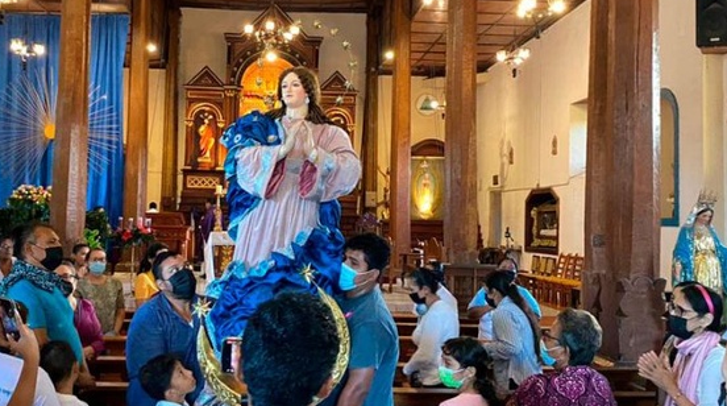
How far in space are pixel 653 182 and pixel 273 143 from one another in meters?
4.13

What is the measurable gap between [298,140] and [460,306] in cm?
692

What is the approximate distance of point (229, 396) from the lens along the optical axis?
2.47 meters

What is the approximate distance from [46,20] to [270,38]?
4945 mm

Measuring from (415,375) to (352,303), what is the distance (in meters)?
2.27

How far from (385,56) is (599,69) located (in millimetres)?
9410

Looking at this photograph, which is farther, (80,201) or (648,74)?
(80,201)

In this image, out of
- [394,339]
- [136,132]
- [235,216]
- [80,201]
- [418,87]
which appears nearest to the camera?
[394,339]

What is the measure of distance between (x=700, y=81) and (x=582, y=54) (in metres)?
4.49

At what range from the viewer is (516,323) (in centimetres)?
420

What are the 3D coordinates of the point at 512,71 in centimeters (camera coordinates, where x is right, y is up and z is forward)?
(374, 330, 1907)

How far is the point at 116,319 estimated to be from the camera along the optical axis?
18.6 ft

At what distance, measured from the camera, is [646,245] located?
5903 mm

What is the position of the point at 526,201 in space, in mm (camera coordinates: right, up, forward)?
(3869, 27, 17921)

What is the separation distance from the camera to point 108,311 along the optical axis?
5542 millimetres

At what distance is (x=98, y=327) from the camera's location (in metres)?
4.53

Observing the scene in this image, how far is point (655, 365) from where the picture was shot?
2668 mm

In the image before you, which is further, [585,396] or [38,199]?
[38,199]

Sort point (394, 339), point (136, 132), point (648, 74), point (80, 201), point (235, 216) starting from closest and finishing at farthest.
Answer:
point (394, 339), point (235, 216), point (648, 74), point (80, 201), point (136, 132)

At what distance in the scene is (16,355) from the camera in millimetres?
2303

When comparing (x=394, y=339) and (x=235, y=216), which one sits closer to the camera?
(x=394, y=339)

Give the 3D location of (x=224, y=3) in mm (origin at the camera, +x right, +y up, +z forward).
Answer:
(-3526, 5028, 18352)

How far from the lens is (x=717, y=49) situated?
10.0m
